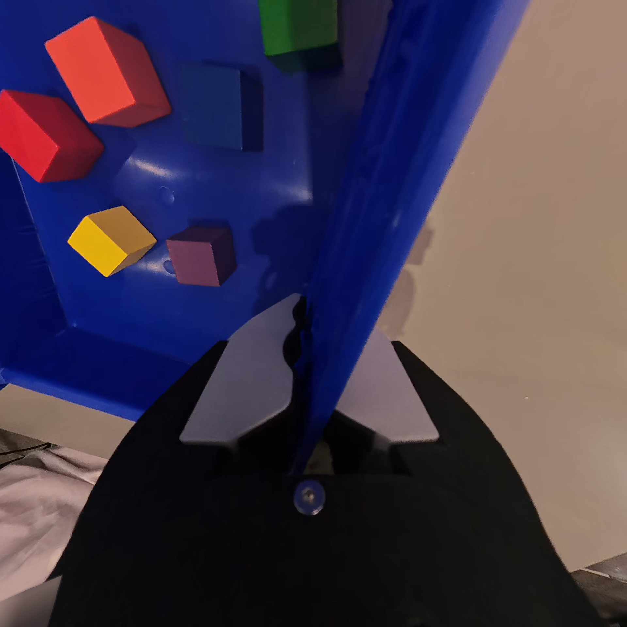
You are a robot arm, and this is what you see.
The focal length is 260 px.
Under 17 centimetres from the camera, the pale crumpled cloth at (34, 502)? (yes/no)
no
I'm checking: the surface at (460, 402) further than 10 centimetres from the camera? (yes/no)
no
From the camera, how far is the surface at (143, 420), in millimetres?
69 millimetres
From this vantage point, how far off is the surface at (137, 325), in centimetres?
19.9 centimetres
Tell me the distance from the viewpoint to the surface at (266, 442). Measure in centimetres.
6.9 centimetres
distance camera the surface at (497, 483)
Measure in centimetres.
5.6 centimetres
